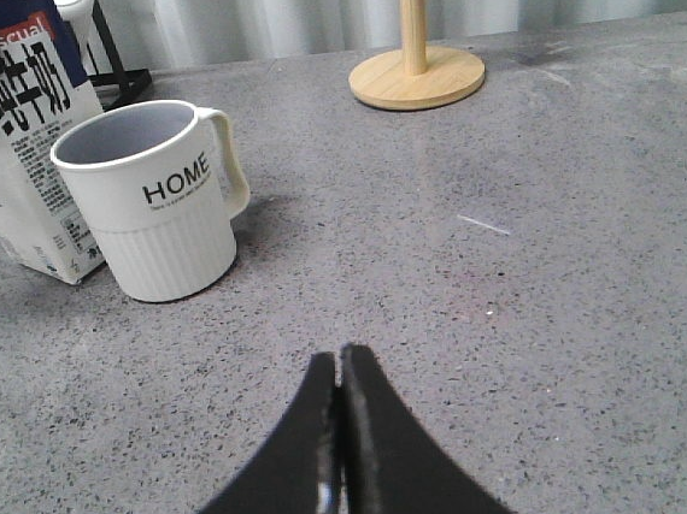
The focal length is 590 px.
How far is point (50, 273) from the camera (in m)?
0.385
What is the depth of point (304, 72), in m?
0.651
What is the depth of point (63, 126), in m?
0.352
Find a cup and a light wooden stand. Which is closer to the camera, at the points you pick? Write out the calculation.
Cup: at (135, 164), depth ≈ 30.2 cm
Light wooden stand: at (420, 76), depth ≈ 55.4 cm
Comparison: 30.2 < 55.4
Answer: cup
